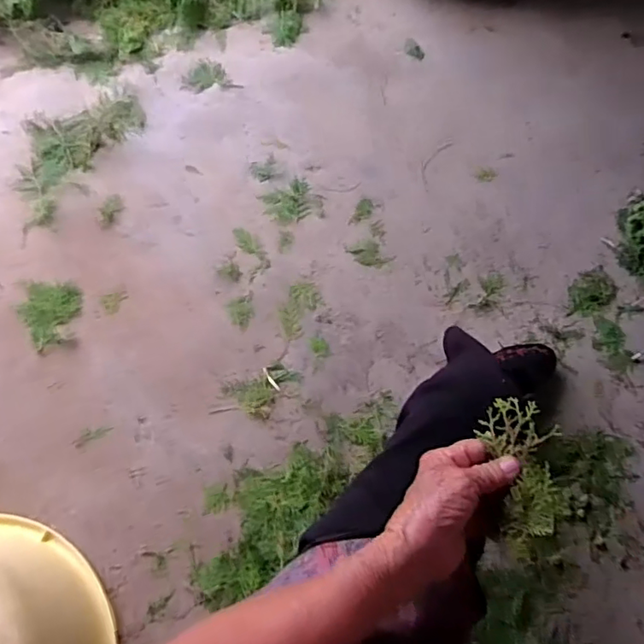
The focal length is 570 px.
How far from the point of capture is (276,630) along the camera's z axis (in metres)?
0.374

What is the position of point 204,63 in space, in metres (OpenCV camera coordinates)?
(-0.246, -0.541, 1.194)

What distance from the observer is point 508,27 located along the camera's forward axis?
130.4cm

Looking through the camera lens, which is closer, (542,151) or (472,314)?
(472,314)

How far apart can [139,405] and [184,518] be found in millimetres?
196

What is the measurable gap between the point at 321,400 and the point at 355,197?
1.308ft

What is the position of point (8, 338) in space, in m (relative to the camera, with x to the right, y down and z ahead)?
(-0.539, 0.029, 0.982)

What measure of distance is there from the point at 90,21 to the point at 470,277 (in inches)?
37.81

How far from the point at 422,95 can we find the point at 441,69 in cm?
8.9

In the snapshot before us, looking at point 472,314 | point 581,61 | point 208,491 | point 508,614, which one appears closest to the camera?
point 508,614

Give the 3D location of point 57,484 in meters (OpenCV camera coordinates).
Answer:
(-0.417, 0.257, 0.900)

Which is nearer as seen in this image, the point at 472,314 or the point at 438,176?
the point at 472,314

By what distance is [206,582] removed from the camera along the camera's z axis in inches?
32.92

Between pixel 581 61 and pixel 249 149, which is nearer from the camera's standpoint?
pixel 249 149

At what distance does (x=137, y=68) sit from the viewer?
1.181 metres

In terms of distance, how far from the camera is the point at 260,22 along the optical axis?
1.233m

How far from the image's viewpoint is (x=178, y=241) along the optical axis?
3.413ft

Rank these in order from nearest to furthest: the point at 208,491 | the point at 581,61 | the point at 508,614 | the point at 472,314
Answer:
the point at 508,614 < the point at 208,491 < the point at 472,314 < the point at 581,61

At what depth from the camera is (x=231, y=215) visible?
1063 millimetres

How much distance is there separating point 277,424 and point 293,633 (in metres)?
0.552

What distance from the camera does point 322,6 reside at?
124.9 cm

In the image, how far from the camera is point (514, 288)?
1007 millimetres

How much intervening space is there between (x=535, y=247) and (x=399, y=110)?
1.299ft
